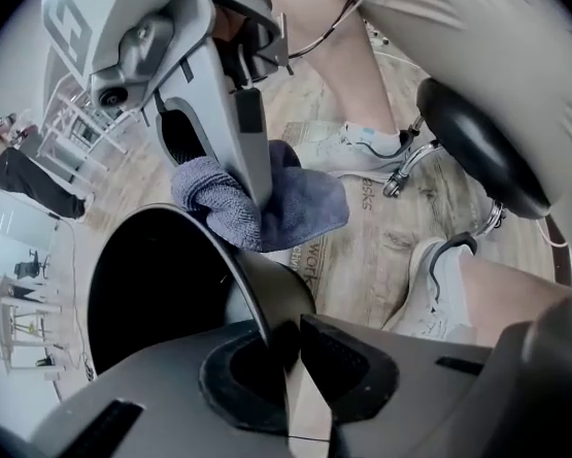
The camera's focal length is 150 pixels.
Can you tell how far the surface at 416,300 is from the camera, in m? About 0.181 m from the camera.
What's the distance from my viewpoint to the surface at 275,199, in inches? The surface at 275,199 sits about 4.4 in away.
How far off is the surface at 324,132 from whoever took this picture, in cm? 43.8 cm.
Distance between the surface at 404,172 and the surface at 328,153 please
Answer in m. Approximately 0.170 m.
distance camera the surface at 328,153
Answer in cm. Close to 31.2 cm.
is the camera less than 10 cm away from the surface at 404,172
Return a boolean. false
